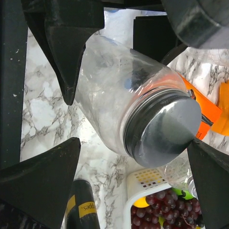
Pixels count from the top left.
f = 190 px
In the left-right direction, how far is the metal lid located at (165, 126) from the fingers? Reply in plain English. Roughly 20 mm to the right for the metal lid located at (165, 126).
